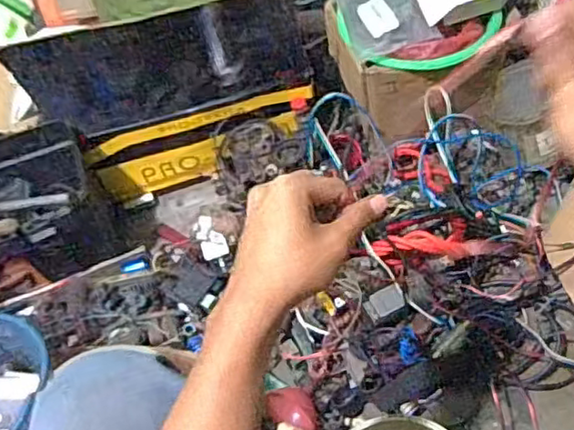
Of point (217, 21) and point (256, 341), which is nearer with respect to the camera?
point (256, 341)

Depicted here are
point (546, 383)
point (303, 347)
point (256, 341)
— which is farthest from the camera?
point (303, 347)

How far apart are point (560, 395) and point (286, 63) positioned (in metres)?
0.717

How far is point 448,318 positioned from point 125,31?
666mm

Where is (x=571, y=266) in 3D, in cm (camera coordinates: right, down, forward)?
(40.3, 6.9, 80.0)

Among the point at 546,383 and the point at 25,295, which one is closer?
the point at 546,383

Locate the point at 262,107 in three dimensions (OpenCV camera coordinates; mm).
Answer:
(-30, -181, 1160)

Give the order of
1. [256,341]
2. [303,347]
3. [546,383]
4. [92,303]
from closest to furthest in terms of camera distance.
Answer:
[256,341] < [546,383] < [303,347] < [92,303]

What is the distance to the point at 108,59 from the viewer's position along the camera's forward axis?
1086 millimetres

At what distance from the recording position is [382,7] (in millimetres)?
1055

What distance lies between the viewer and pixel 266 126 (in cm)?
116.8

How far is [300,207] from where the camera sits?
0.441 metres

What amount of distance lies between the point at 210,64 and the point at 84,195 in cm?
29.9

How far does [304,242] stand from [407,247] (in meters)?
0.472

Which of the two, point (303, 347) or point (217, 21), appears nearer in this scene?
point (303, 347)

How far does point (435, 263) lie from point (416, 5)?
0.439 metres

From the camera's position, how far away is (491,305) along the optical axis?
0.881 meters

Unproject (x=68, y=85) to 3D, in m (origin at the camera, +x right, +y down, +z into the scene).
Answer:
(-0.314, -0.183, 1.079)

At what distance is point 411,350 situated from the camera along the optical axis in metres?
0.852

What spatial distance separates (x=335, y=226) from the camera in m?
0.443

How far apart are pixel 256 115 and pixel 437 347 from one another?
553mm

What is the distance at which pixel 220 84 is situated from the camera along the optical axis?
1132 mm

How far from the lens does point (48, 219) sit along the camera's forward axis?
99.5 cm
